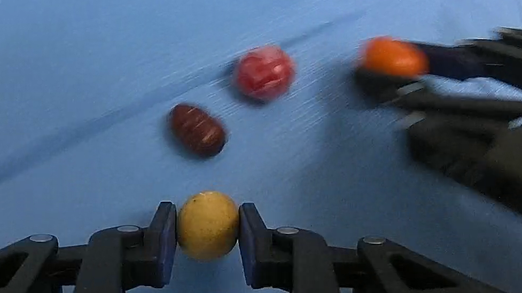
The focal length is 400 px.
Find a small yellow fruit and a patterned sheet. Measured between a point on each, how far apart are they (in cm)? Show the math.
Small yellow fruit: at (208, 222), depth ≈ 13.4 cm
Patterned sheet: at (8, 6), depth ≈ 25.3 cm
Gap across the image ≈ 18.5 cm
Depth gap = 25.3 − 13.4 = 11.9 cm
Straight-line distance = √(gap across the image² + depth gap²) = √(18.5² + 11.9²) = 22.0 cm
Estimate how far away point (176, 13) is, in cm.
25.5
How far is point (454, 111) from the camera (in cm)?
13.7
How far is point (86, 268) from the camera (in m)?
0.08
